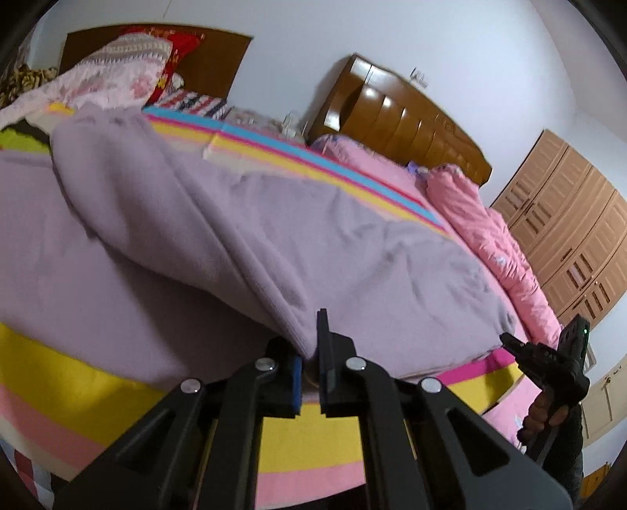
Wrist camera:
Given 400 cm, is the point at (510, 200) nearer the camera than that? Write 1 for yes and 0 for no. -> 1
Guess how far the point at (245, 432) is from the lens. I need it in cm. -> approx. 4.9 cm
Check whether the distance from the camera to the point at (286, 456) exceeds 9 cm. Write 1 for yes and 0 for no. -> 1
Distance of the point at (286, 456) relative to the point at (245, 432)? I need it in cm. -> approx. 9.8 cm
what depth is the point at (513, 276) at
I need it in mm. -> approx. 859 mm
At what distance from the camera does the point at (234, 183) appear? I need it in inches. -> approx. 10.4 in
